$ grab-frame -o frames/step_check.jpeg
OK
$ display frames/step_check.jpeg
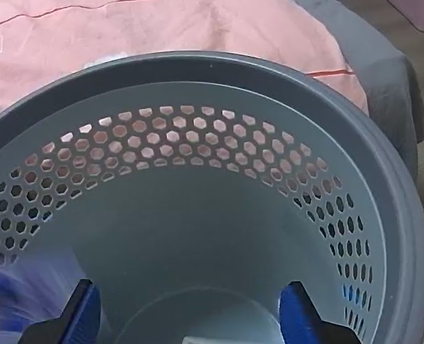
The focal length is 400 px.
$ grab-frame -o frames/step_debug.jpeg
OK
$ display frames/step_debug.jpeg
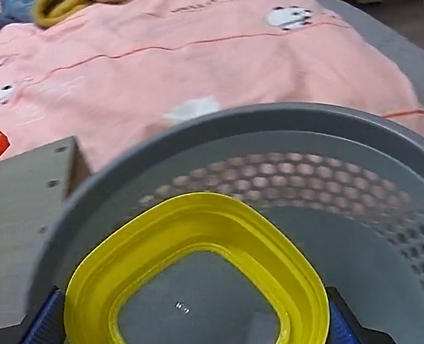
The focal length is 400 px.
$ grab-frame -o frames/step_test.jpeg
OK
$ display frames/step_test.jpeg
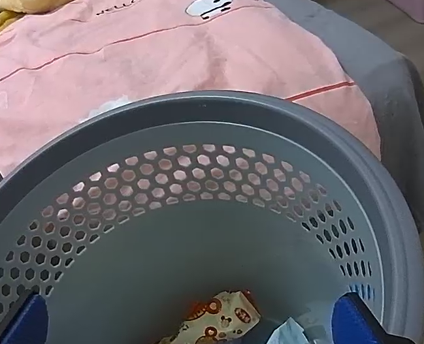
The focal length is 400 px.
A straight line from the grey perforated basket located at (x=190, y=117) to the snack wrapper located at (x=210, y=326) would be 20cm long.
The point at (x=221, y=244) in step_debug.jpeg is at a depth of 13cm.
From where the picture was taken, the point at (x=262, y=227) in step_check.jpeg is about 30cm away.
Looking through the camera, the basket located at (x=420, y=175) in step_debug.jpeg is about 21cm away.
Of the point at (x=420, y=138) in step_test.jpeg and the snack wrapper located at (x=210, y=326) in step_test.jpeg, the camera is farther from the point at (x=420, y=138) in step_test.jpeg.
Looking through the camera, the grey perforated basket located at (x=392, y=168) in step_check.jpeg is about 16cm away.
